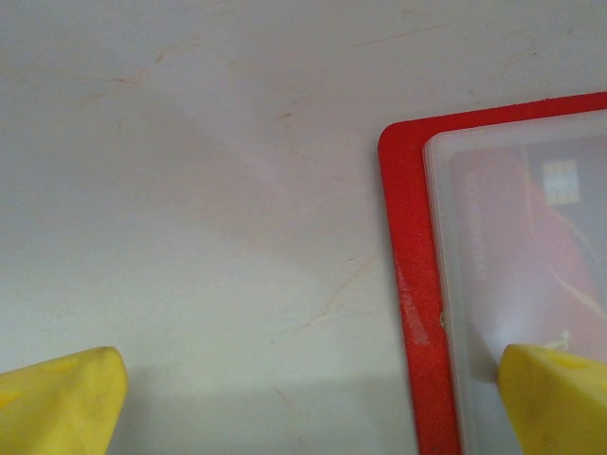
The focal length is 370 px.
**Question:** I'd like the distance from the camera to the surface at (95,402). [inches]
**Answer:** ~3.3 in.

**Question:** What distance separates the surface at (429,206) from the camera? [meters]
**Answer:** ~0.103 m.

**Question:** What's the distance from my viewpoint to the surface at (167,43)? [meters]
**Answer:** ~0.110 m.

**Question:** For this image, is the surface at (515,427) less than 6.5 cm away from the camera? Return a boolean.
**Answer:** False

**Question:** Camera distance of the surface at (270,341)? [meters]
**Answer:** ~0.105 m.

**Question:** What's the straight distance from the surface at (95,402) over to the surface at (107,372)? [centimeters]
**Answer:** ~0.7 cm.

